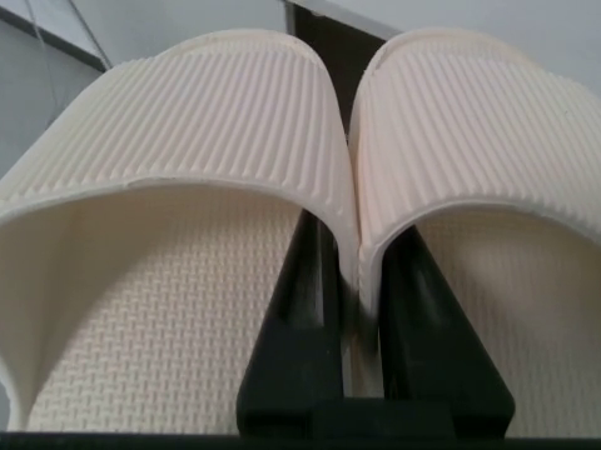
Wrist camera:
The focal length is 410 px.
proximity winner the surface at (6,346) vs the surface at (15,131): the surface at (6,346)
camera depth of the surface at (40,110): 1.38 metres
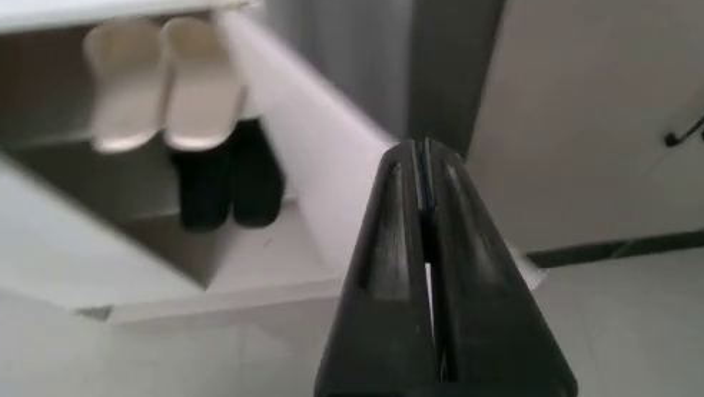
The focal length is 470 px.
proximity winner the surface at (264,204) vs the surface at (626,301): the surface at (264,204)
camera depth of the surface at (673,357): 0.94 metres
